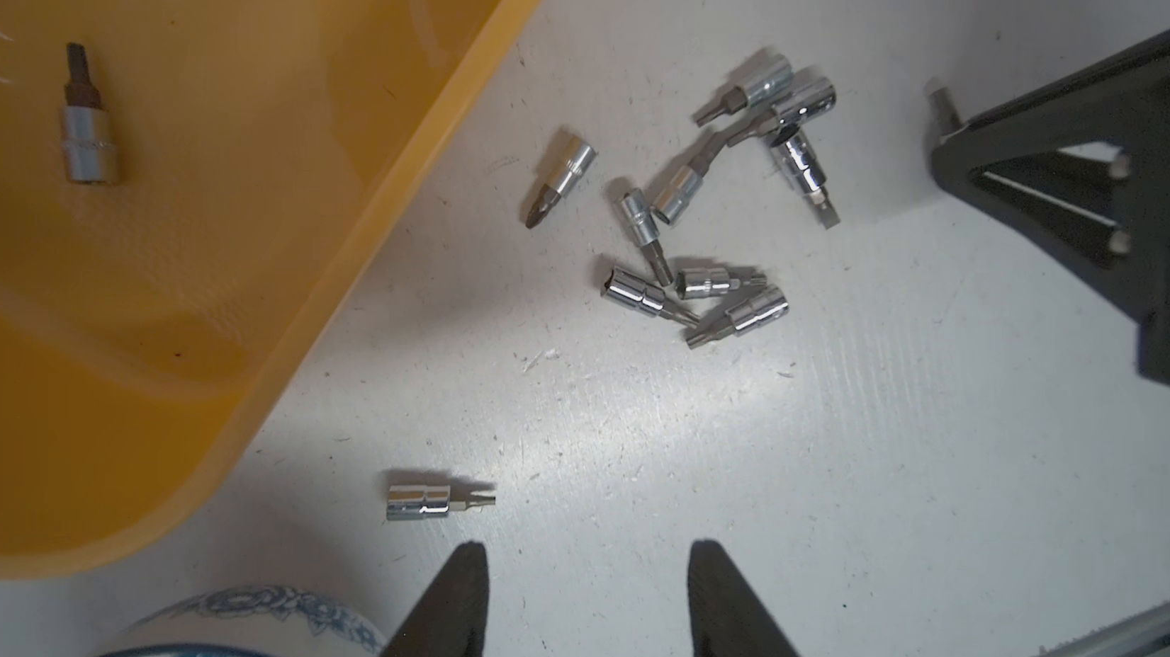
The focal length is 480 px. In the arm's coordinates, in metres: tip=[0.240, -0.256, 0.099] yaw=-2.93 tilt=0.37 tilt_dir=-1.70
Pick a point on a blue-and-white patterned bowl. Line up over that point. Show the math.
Blue-and-white patterned bowl: pixel (262, 630)
Going straight down, the gripper lands at: (516, 386)
Gap right in the picture ≈ -0.075 m
Gap up in the picture ≈ -0.048 m
Picture right, in the arm's axes = (cos(yaw), sin(yaw)) = (cos(-2.93), sin(-2.93)) = (-0.978, -0.210)
Picture up, in the arm's axes = (-sin(yaw), cos(yaw)) = (0.210, -0.978)
Move = gap right × picture right + gap up × picture up = -0.075 × (-0.978, -0.210) + (-0.048) × (0.210, -0.978) = (0.063, 0.063) m
Target = tip + move = (0.240, -0.256) + (0.063, 0.063) = (0.303, -0.193) m
Distance to move = √(0.063² + 0.063²) = 0.089 m
Already lined up (within 0.02 m)? 0.089 ≥ 0.02, so no
